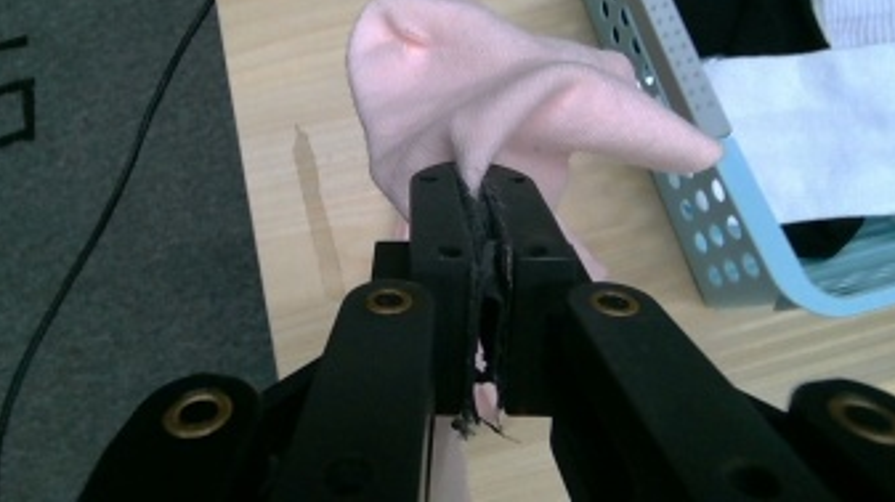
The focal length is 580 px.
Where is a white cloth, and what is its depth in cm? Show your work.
Pixel: (853, 118)
Endpoints: (841, 51), (850, 213)
Size in the image = sqrt((850 - 841)**2 + (213 - 51)**2) = 162 px
True size ~ 7.7 cm
Depth = focal length * true size / size in the image = 580 * 7.7 / 162 = 27.6 cm
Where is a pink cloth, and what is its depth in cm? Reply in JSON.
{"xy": [431, 57], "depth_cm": 15.0}
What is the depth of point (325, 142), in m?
0.292
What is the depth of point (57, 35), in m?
1.043
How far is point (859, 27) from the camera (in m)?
0.280
